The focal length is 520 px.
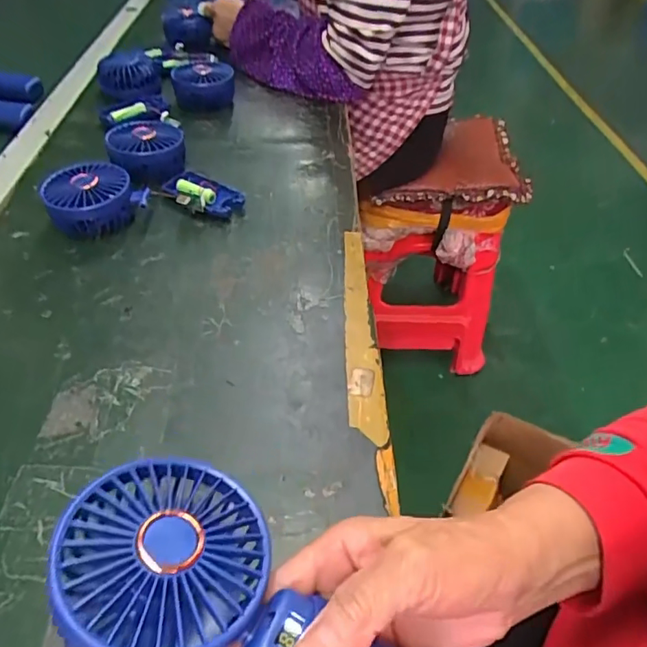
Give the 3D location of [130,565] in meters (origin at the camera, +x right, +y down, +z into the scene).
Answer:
(-0.077, 0.096, 0.206)

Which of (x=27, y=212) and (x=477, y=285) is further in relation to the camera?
(x=477, y=285)

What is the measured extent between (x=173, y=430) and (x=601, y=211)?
1.817m

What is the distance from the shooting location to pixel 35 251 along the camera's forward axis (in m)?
0.511

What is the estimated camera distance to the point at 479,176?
1013 millimetres

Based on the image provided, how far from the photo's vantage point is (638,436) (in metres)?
0.308

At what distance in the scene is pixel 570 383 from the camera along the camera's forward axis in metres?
1.323

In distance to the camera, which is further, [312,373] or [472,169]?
[472,169]

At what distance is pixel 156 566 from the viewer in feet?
0.678

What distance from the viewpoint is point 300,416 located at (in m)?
0.393

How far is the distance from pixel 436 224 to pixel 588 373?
0.658 metres

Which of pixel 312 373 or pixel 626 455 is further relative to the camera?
pixel 312 373

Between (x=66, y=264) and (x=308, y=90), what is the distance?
1.440 ft

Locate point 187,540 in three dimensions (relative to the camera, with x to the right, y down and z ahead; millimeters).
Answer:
(-58, 91, 219)

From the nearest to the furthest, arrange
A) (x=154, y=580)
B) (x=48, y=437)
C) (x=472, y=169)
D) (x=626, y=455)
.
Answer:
1. (x=154, y=580)
2. (x=626, y=455)
3. (x=48, y=437)
4. (x=472, y=169)

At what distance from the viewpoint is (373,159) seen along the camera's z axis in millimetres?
896

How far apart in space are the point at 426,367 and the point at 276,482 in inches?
38.36

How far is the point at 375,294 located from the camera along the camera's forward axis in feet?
3.792

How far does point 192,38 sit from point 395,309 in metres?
0.662

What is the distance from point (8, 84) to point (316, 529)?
2.493ft

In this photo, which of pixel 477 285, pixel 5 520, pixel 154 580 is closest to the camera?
pixel 154 580

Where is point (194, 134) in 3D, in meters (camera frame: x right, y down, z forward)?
(-0.164, -0.239, 0.657)

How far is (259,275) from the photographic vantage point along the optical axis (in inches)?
19.45
